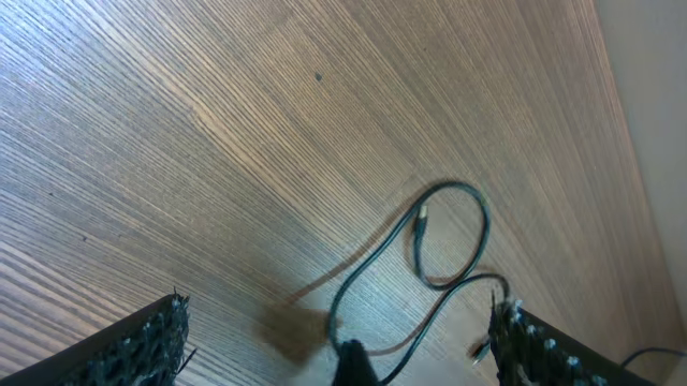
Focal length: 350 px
Along the camera's viewing axis, point (629,71) is 0.409 metres out.
Along the camera's viewing axis, point (623,29) is 0.377 metres out.
Along the camera's viewing axis, point (367,298) is 0.328 metres out.
Along the camera's viewing axis, point (313,345) is 0.313 metres out.
Along the camera's viewing axis, point (447,326) is 0.392 metres out.
Along the camera's viewing axis, point (212,168) is 0.237 metres out.
The z-distance from the camera to point (122,120) is 0.207 metres.
